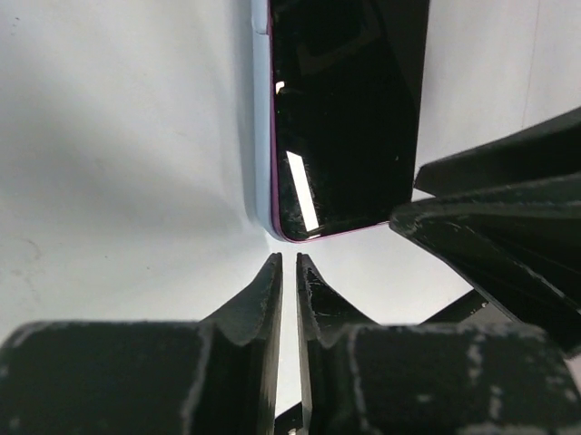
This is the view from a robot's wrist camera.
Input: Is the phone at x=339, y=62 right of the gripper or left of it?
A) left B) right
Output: B
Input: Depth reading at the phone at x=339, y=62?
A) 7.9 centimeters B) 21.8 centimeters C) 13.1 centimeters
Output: C
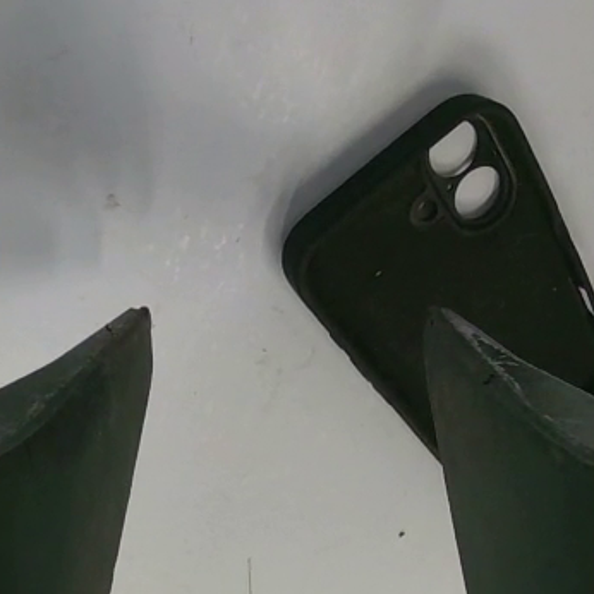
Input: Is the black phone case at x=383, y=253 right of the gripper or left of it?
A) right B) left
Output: A
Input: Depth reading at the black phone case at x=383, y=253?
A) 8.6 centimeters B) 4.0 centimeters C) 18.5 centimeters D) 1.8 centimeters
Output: C
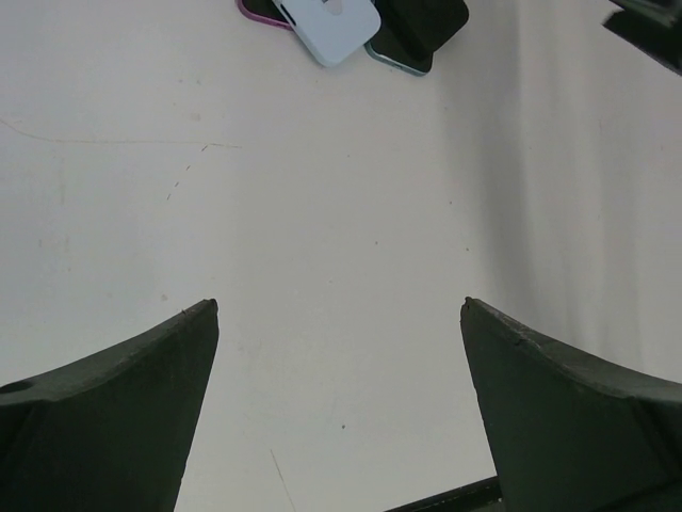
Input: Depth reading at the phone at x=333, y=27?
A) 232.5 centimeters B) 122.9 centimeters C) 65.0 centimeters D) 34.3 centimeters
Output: D
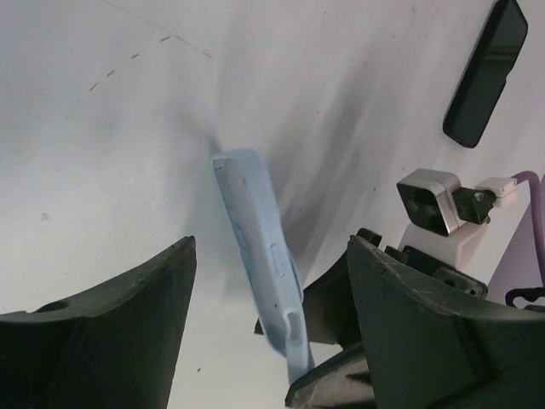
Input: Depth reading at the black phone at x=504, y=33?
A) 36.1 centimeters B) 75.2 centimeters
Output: A
